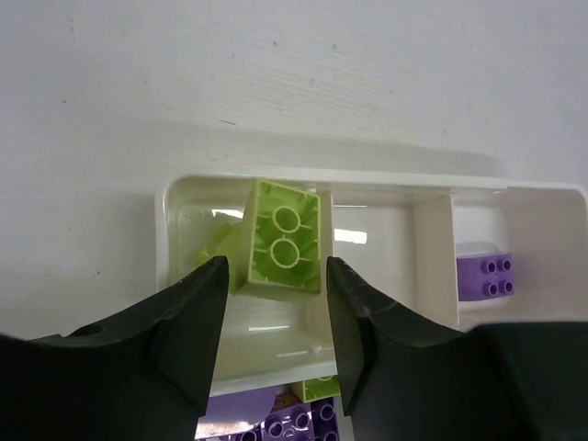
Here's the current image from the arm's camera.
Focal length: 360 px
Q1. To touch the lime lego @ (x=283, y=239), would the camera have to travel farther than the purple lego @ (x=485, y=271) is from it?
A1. no

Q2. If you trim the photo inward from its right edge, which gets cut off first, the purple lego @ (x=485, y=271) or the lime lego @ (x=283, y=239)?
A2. the purple lego

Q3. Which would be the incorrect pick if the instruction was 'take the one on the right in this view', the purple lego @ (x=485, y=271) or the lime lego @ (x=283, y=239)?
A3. the lime lego

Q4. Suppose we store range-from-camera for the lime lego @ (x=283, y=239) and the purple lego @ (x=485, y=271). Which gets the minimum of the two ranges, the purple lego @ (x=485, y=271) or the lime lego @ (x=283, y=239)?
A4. the lime lego

